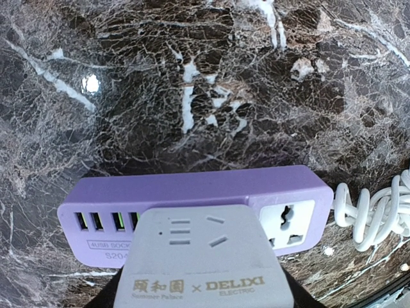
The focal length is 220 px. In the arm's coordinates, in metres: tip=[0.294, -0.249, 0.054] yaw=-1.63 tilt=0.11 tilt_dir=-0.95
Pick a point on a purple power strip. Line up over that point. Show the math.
Purple power strip: at (192, 192)
Going straight down, the gripper lands at: (197, 210)
Error right in the image ≈ -0.003 m
Error up in the image ≈ 0.028 m
Image right, in the arm's axes = (cos(yaw), sin(yaw)) = (cos(-1.63), sin(-1.63)) = (-0.059, -0.998)
Image up, in the arm's axes = (-sin(yaw), cos(yaw)) = (0.998, -0.059)
Move = error right × image right + error up × image up = -0.003 × (-0.059, -0.998) + 0.028 × (0.998, -0.059) = (0.028, 0.001) m
Goal = tip + move = (0.294, -0.249) + (0.028, 0.001) = (0.322, -0.248) m
Length of the move = √(0.028² + 0.001²) = 0.028 m
Lined up before moving (within 0.02 m)? 0.028 ≥ 0.02, so no
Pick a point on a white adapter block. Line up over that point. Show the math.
White adapter block: at (202, 263)
Going straight down, the gripper lands at: (197, 210)
Error right in the image ≈ -0.002 m
Error up in the image ≈ 0.023 m, after correcting for the viewing angle (in raw pixels, the point is below the landing spot)
Image right, in the arm's axes = (cos(yaw), sin(yaw)) = (cos(-1.63), sin(-1.63)) = (-0.059, -0.998)
Image up, in the arm's axes = (-sin(yaw), cos(yaw)) = (0.998, -0.059)
Move = error right × image right + error up × image up = -0.002 × (-0.059, -0.998) + 0.023 × (0.998, -0.059) = (0.023, 0.001) m
Goal = tip + move = (0.294, -0.249) + (0.023, 0.001) = (0.317, -0.248) m
Length of the move = √(0.023² + 0.001²) = 0.023 m
Lined up before moving (within 0.02 m)? 0.023 ≥ 0.02, so no
